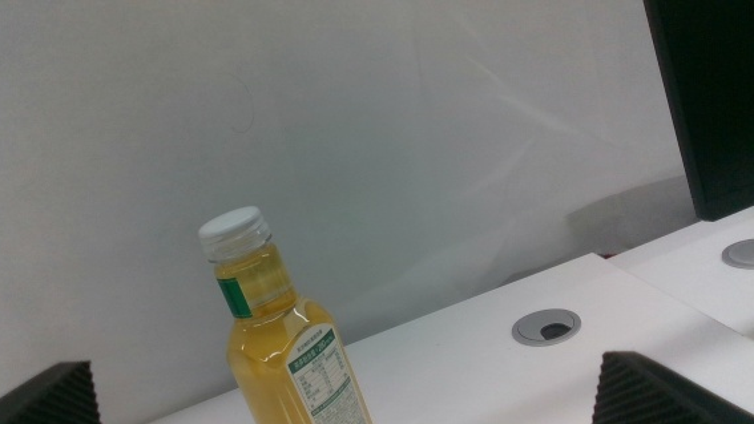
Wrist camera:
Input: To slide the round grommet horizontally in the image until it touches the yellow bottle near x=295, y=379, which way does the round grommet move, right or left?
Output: left
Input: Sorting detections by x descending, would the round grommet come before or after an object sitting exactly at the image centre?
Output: before
